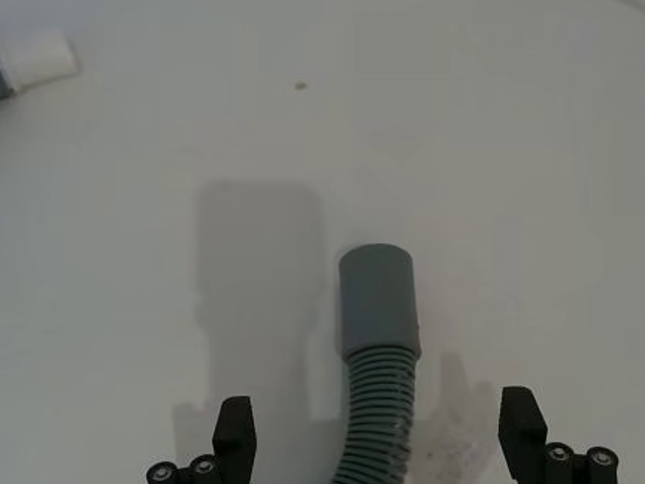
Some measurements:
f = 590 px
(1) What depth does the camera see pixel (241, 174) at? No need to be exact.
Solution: 10 in.
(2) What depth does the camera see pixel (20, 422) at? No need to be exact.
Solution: 8 in.
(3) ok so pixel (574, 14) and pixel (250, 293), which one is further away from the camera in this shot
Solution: Pixel (574, 14).
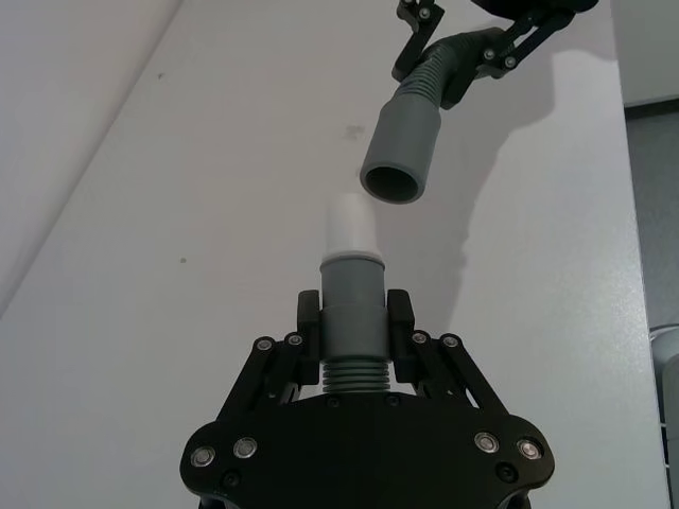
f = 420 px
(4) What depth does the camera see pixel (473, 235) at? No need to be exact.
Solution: 12 in.
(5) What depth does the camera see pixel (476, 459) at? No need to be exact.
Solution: 4 in.
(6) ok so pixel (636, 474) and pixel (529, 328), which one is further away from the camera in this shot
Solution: Pixel (529, 328).
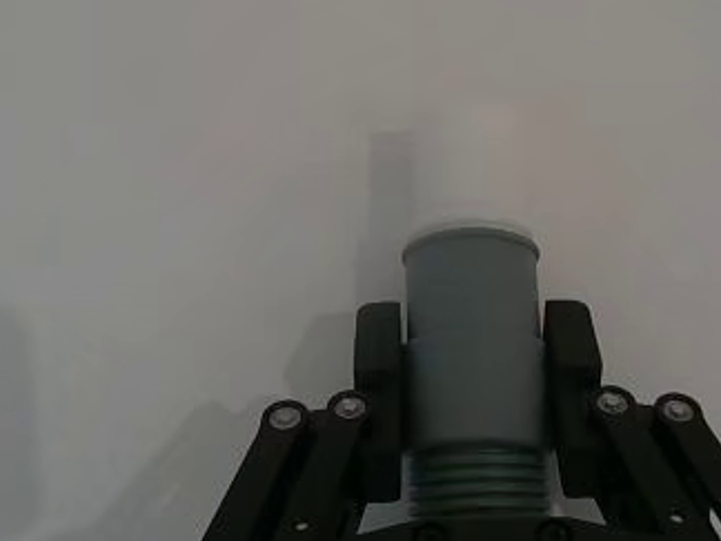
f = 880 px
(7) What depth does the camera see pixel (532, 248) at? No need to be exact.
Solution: 7 in.
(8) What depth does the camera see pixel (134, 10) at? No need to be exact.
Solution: 8 in.
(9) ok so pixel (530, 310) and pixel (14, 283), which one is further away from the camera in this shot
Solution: Pixel (14, 283).
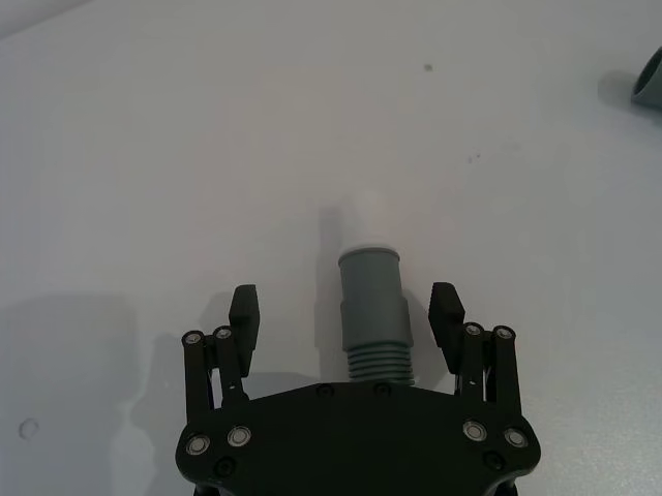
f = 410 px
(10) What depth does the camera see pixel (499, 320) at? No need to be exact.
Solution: 7 in.
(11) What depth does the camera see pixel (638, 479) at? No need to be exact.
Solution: 6 in.
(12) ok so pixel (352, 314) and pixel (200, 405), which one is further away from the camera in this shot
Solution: Pixel (352, 314).
